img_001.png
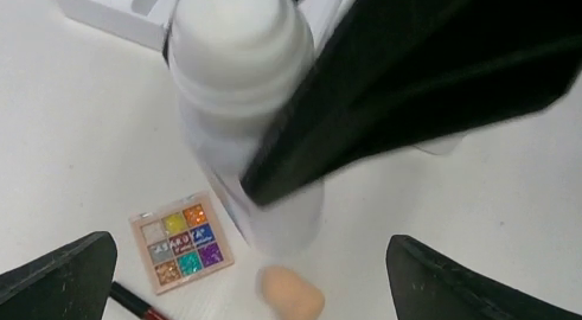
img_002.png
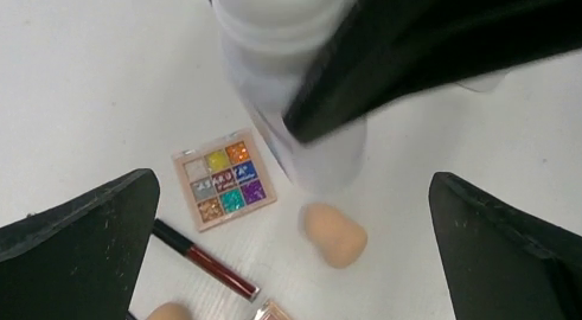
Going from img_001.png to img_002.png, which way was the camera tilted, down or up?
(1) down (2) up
1
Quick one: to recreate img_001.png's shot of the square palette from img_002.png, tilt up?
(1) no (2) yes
2
